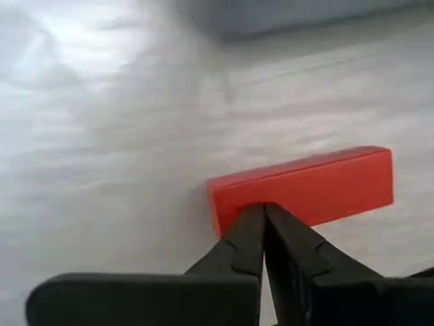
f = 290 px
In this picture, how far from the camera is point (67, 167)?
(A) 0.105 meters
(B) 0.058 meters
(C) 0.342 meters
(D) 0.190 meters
A
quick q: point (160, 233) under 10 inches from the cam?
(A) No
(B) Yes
B
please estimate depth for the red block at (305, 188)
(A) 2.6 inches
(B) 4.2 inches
B
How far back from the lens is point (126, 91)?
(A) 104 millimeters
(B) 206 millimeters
A
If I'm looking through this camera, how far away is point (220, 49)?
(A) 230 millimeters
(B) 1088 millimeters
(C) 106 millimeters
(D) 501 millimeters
C
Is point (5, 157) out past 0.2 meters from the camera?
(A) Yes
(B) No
B
